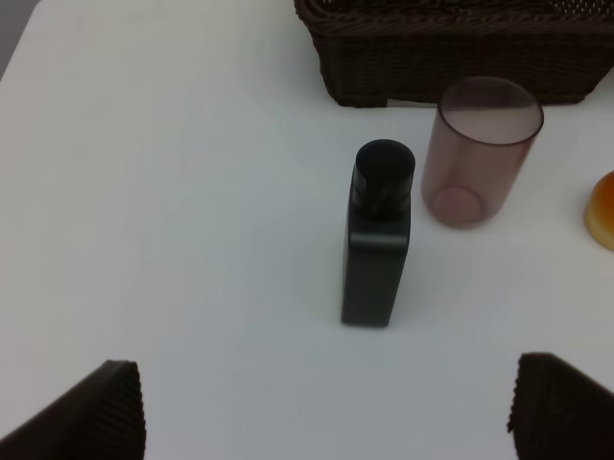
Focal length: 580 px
> If a scanner moves across this frame left to right, which of the dark pump bottle at (x=380, y=191) or the mauve cup at (x=489, y=120) gets scanned earlier?
The dark pump bottle
> Rotate the picture 90 degrees clockwise: which edge, top or bottom, is the mauve cup at (x=489, y=120) now closer to?
Bottom
